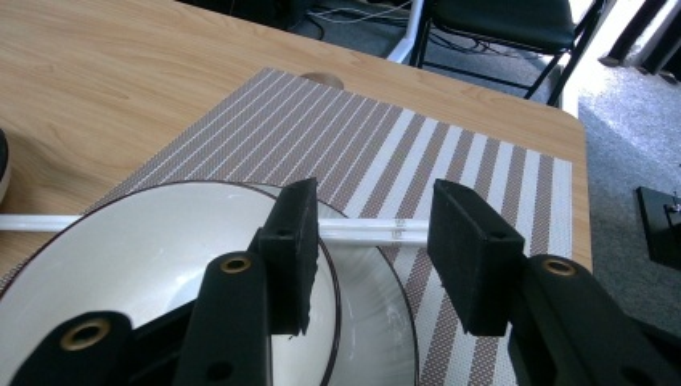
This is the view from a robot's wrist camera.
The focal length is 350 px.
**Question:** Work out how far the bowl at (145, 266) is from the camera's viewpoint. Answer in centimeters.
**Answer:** Roughly 15.1 centimeters

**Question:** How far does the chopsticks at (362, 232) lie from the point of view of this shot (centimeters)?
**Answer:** Roughly 18.7 centimeters

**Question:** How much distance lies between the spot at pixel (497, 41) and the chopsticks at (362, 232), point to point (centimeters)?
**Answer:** Roughly 93.4 centimeters

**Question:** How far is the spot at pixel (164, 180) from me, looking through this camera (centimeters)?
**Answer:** Roughly 25.0 centimeters

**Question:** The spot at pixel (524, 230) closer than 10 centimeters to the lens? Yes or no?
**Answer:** No

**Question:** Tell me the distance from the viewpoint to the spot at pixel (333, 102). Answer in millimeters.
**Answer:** Roughly 327 millimeters

